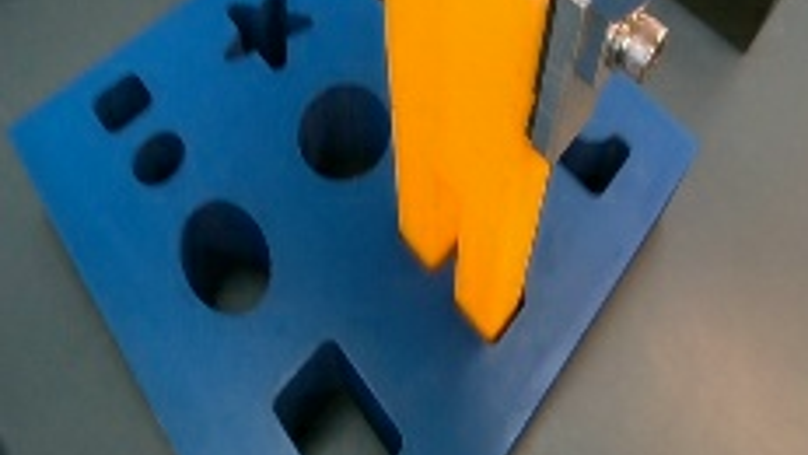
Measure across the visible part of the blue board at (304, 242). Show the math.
True size ≈ 23.0 cm
Edges: (74, 84), (536, 402)
Apparent size = √((536 − 74)² + (402 − 84)²) = 561 px
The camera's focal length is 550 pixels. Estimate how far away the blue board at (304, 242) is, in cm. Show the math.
Distance = focal length × true size ÷ apparent size = 550 × 23.0 ÷ 561 = 22.5 cm
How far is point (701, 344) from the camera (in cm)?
26.0
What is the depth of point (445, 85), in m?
0.15
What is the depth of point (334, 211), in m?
0.23
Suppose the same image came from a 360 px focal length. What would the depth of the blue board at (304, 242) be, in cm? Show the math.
Distance = focal length × true size ÷ apparent size = 360 × 23.0 ÷ 561 = 14.8 cm
